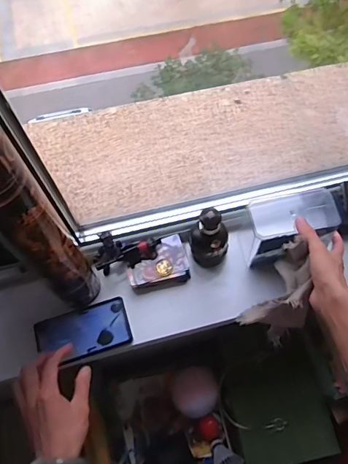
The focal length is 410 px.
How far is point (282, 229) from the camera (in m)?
0.59
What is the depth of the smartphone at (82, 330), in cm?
61.4
